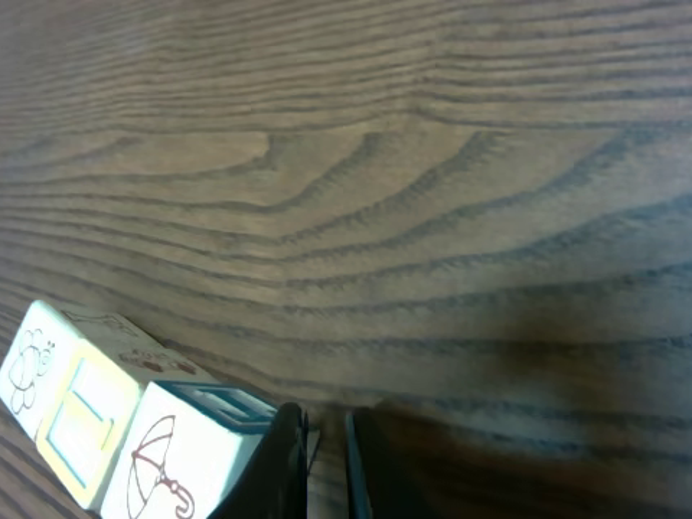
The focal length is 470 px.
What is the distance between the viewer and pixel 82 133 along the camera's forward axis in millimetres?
214

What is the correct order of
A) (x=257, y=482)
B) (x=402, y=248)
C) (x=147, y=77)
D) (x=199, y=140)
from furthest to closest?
(x=147, y=77) → (x=199, y=140) → (x=402, y=248) → (x=257, y=482)

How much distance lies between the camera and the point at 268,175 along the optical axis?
14.4cm

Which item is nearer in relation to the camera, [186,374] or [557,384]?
[557,384]

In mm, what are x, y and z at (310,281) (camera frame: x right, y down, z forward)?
(-9, 6, 125)

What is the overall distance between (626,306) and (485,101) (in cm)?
5.7

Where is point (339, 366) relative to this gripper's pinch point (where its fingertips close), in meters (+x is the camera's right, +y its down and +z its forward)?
(0.000, -0.008, 0.019)

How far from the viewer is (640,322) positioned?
86 millimetres

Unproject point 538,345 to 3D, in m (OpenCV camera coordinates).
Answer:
(0.038, 0.017, 0.093)

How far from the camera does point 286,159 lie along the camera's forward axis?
0.468ft

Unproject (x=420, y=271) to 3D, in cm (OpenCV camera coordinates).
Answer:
(1.7, 0.3, 11.0)

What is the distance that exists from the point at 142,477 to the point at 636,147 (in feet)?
0.388

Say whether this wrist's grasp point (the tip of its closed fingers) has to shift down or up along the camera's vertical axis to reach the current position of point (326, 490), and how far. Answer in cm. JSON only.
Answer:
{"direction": "down", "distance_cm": 1.8}

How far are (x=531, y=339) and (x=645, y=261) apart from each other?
0.025 metres

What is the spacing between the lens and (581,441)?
85mm

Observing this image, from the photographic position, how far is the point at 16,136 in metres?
0.253

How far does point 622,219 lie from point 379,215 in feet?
0.176

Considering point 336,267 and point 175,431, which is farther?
point 336,267

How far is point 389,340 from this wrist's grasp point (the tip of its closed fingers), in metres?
0.024

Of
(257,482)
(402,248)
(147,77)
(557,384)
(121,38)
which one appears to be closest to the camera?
(257,482)

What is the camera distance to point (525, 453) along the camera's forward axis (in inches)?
3.50

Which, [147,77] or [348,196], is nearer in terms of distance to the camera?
[348,196]

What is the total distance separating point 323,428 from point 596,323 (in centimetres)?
6.4

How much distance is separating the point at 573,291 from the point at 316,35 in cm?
11.3

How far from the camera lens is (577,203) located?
97 mm

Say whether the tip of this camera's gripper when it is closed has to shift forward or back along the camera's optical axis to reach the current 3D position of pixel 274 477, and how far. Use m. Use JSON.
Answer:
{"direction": "back", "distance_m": 0.030}

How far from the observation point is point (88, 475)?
0.098m
